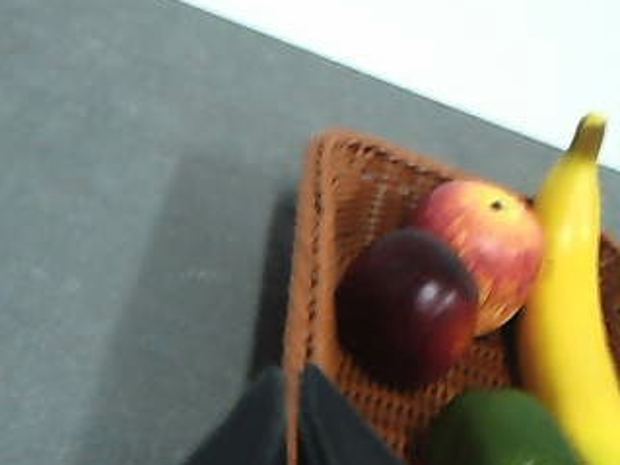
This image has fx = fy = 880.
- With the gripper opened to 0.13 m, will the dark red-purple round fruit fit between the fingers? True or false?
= true
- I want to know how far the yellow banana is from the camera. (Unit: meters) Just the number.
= 0.414
